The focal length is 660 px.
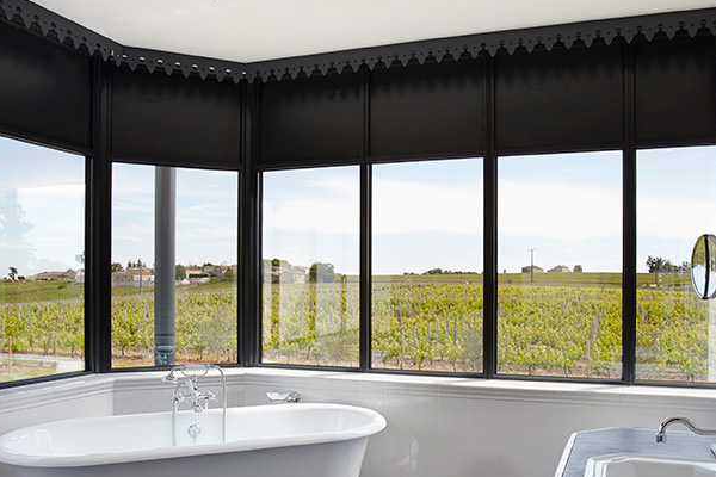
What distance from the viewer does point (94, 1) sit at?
3434 millimetres

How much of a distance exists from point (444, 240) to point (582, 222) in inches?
31.2

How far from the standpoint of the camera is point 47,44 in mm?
3736

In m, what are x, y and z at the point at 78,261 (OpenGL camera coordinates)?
(-1.60, -0.14, -3.87)

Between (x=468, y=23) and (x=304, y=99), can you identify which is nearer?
(x=468, y=23)

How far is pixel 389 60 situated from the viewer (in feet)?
12.9

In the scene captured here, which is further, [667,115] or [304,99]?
[304,99]

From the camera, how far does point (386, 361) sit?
3.92 meters

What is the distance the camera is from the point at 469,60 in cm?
386

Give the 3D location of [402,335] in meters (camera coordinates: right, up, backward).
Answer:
(0.27, -0.59, -3.91)

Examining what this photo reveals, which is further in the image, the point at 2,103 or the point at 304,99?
the point at 304,99

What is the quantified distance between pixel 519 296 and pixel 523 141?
0.87 meters

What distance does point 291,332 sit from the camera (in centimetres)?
419

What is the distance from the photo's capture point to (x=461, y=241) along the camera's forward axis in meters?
3.84

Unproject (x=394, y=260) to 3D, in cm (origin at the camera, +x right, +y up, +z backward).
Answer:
(22, -14, -398)

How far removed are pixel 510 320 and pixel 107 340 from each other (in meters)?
2.35

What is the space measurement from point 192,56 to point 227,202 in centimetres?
90

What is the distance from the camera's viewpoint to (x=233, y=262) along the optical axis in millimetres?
4283

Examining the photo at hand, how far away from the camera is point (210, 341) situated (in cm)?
419

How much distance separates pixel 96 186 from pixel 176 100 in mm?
721

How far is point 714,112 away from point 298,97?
2387mm
